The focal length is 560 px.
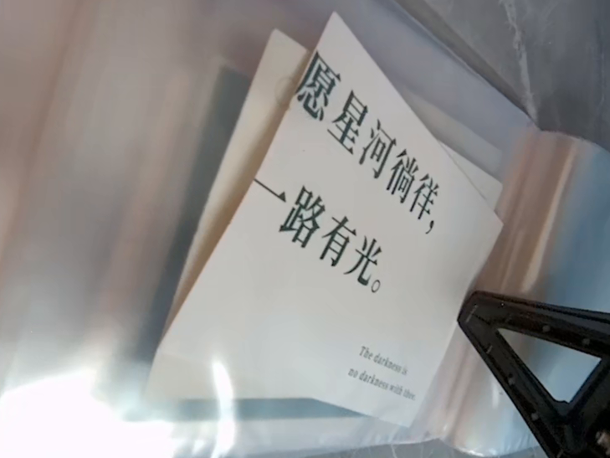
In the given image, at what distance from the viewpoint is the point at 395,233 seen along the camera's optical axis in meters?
0.189

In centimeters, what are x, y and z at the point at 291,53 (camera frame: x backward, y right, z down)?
(-15.1, -0.4, -4.4)

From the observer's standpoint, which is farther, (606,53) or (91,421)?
(606,53)

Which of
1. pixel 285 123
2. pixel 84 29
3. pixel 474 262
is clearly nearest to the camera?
pixel 84 29

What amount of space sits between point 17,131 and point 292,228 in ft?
0.240

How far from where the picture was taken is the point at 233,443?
18.1 centimetres

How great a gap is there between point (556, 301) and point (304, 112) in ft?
0.571

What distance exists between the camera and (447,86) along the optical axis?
0.215 meters

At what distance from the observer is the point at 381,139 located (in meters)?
0.177

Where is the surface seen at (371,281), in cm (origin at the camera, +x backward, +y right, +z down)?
(-18.7, 2.2, 1.6)

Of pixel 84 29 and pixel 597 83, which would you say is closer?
pixel 84 29

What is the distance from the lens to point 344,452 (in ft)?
0.759

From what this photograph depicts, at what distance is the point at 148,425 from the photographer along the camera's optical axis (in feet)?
0.542

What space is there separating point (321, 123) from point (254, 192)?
0.028 meters

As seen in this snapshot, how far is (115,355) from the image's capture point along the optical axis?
0.155m

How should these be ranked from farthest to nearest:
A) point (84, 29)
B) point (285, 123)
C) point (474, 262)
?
point (474, 262), point (285, 123), point (84, 29)

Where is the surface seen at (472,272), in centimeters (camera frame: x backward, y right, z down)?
(-22.9, 6.8, 1.6)

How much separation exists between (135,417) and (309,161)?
85mm

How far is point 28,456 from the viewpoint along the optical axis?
0.149 metres

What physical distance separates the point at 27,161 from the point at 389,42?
12.0 centimetres

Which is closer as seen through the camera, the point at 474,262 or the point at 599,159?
the point at 474,262

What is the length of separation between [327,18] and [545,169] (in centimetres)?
12.9

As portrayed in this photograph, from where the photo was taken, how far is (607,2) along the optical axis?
0.273 metres
